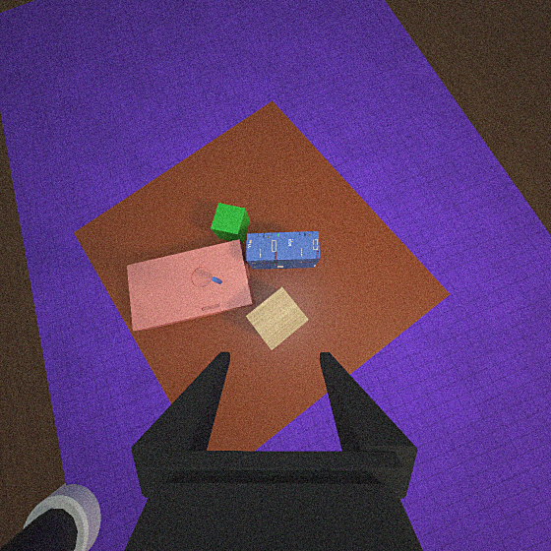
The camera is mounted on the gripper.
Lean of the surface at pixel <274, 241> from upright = 90 degrees
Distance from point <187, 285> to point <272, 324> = 13.9 centimetres
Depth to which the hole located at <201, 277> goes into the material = 0.3 centimetres
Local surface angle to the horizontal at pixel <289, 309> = 0 degrees
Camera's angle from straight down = 11 degrees
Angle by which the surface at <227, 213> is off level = 0 degrees
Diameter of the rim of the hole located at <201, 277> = 3.1 centimetres
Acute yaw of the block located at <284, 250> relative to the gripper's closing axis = 1 degree
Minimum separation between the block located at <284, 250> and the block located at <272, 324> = 3.7 centimetres
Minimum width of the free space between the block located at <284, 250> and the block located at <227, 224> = 1.6 centimetres
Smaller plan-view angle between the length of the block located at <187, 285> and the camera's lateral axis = 13 degrees
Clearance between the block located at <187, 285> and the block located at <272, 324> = 1.1 centimetres
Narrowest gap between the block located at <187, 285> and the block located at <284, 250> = 0.7 centimetres
